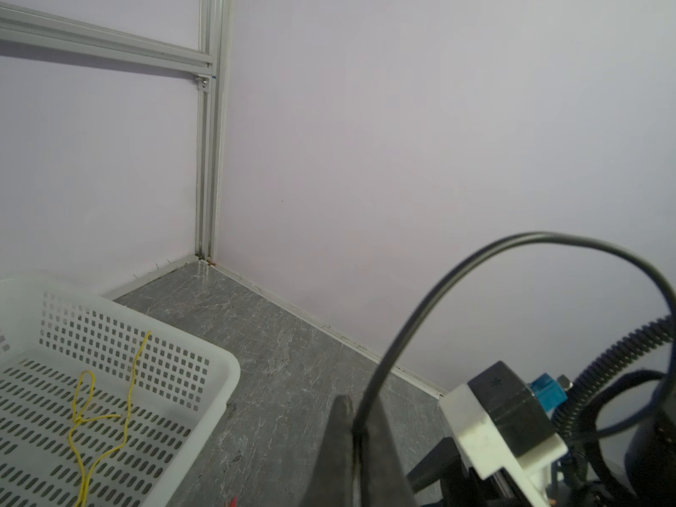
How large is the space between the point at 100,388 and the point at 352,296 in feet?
1.40

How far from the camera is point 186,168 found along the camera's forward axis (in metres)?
0.62

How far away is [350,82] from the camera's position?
0.48m

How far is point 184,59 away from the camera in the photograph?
19.39 inches

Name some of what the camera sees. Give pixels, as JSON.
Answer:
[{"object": "yellow cable", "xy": [85, 421]}]

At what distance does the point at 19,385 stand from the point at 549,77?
31.37 inches

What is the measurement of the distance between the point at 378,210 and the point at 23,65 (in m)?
0.51

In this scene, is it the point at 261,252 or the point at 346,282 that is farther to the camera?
the point at 261,252

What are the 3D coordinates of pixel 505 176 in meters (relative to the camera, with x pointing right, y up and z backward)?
(0.265, 0.114, -0.436)

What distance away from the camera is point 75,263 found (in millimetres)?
500

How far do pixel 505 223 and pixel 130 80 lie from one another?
2.091ft

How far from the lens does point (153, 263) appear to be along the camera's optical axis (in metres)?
0.64

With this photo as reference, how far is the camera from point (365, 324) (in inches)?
25.02

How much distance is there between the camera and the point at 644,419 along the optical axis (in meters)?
0.15

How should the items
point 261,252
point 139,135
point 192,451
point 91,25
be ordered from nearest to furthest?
point 192,451, point 91,25, point 139,135, point 261,252

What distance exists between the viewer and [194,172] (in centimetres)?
63.9

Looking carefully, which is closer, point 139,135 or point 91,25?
point 91,25

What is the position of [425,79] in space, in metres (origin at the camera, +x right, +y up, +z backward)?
(0.138, 0.254, -0.435)
